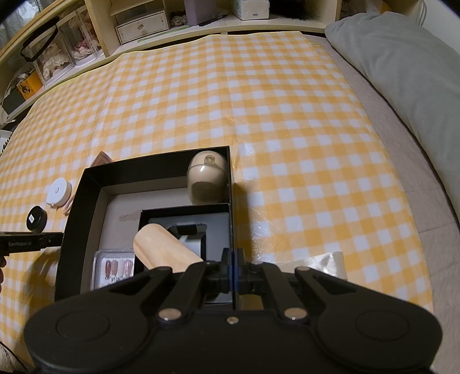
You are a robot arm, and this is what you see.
Q: Is the breadth of the beige pod near (208, 173) smaller than 0.08 metres? Return a boolean.
A: True
Q: Which is closer to where the photo was taken from, the beige pod near (208, 173) or the box near (114, 192)? Reply in plain English.
A: The beige pod sits closer.
Q: How far off is the box near (114, 192) from the beige pod near (208, 173)? Reply in plain English.
A: I get 0.167 metres.
